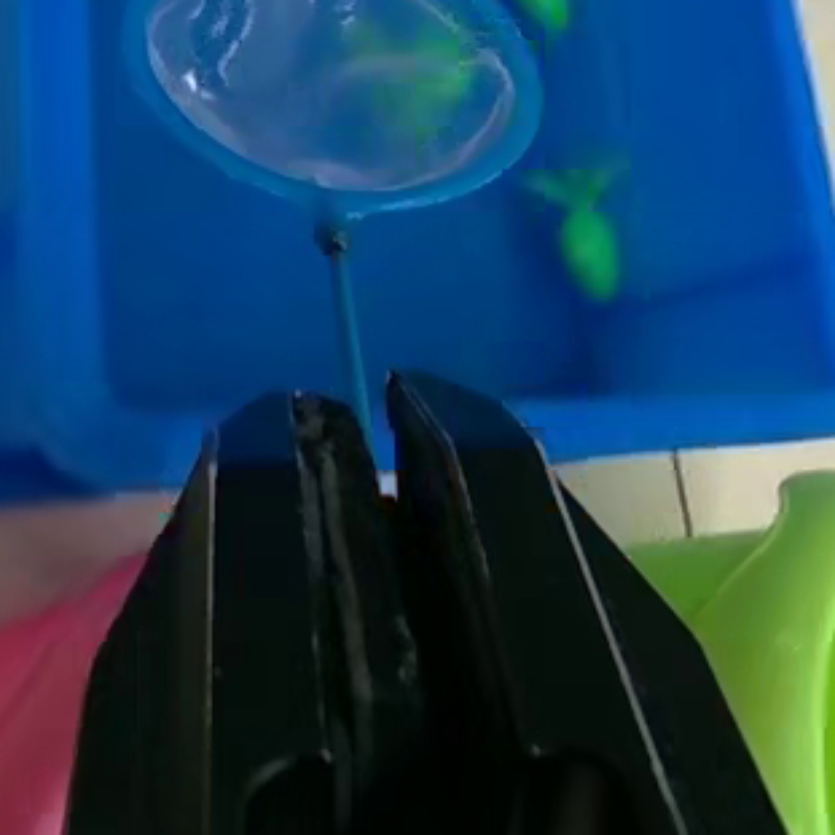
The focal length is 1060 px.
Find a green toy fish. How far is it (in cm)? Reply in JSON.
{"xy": [575, 191], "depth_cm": 27.4}
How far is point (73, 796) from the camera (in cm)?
5.7
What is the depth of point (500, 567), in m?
0.064
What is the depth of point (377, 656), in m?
0.062
